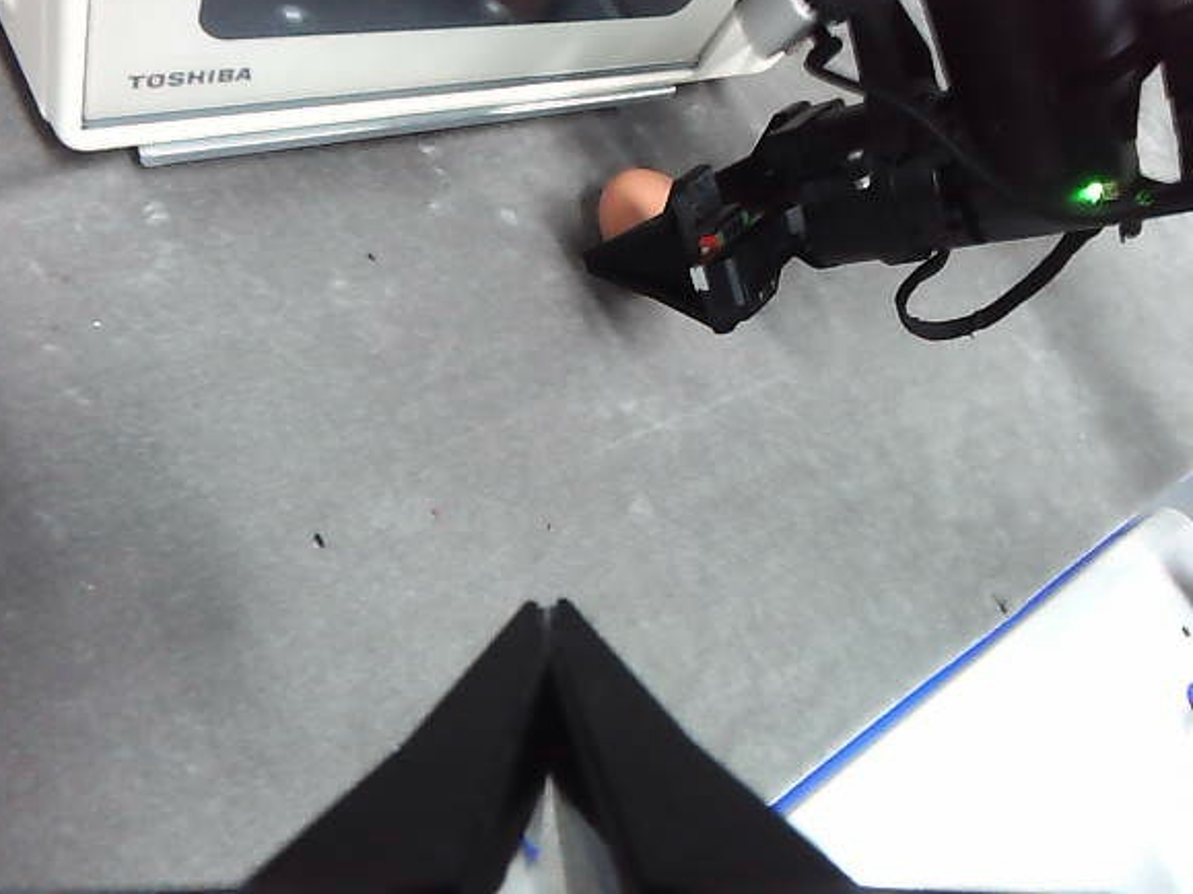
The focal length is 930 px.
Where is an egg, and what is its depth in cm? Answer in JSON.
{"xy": [637, 194], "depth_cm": 42.1}
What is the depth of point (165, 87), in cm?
31.0
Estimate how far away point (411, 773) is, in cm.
8.1
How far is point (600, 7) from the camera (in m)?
0.394
